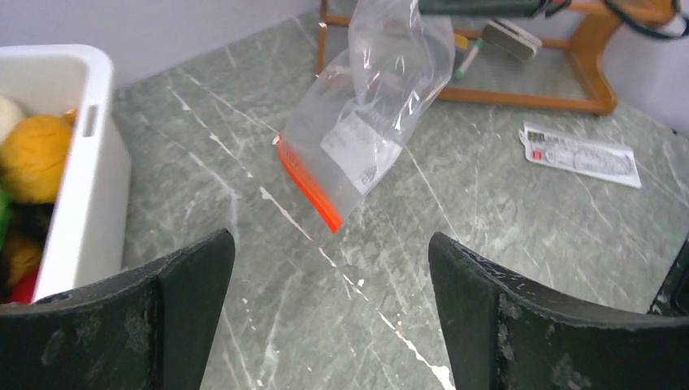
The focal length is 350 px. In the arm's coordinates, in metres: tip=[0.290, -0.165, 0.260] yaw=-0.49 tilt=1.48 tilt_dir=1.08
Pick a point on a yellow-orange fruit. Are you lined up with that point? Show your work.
Yellow-orange fruit: at (34, 148)
Going straight down, the gripper lands at: (317, 351)
Gap right in the image ≈ -0.258 m
Gap up in the image ≈ 0.132 m
Image right, in the arm's axes = (cos(yaw), sin(yaw)) = (cos(-0.49), sin(-0.49)) = (0.882, -0.471)
Image up, in the arm's axes = (-sin(yaw), cos(yaw)) = (0.471, 0.882)
Move = gap right × image right + gap up × image up = -0.258 × (0.882, -0.471) + 0.132 × (0.471, 0.882) = (-0.165, 0.238) m
Target = tip + move = (0.290, -0.165) + (-0.165, 0.238) = (0.125, 0.073) m
Length of the move = √((-0.165)² + 0.238²) = 0.290 m
Lined up (within 0.02 m)? 0.290 ≥ 0.02, so no
